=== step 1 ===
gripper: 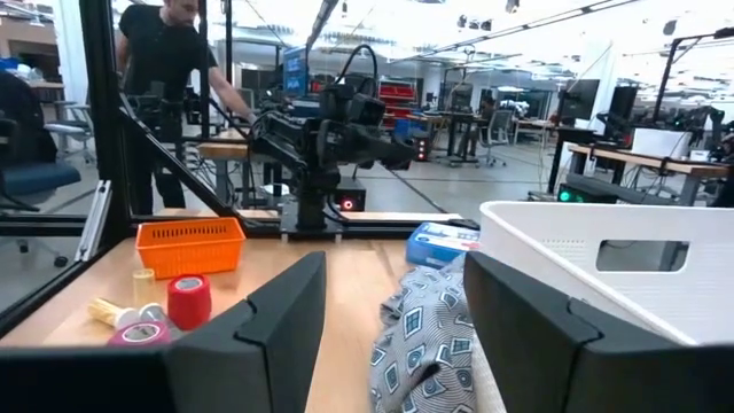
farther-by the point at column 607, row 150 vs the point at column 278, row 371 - 3.22 metres
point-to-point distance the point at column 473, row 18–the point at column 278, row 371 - 6.22 metres
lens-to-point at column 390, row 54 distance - 5.38 metres
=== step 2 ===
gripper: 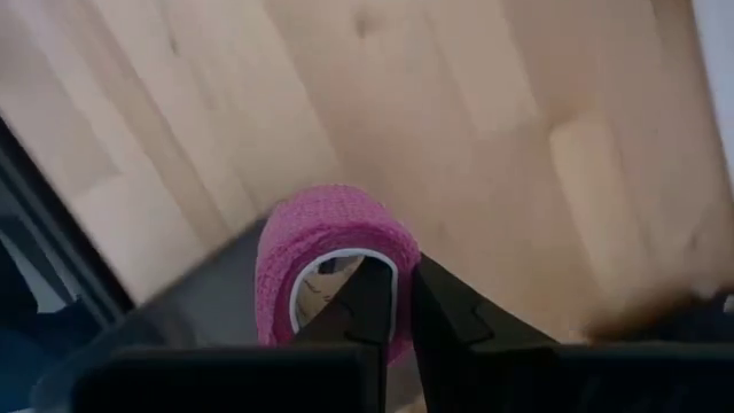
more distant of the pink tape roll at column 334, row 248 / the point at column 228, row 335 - the point at column 228, row 335
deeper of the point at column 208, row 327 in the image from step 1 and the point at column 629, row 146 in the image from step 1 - the point at column 629, row 146 in the image from step 1
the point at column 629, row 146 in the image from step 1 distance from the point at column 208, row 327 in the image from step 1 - 4.17 metres
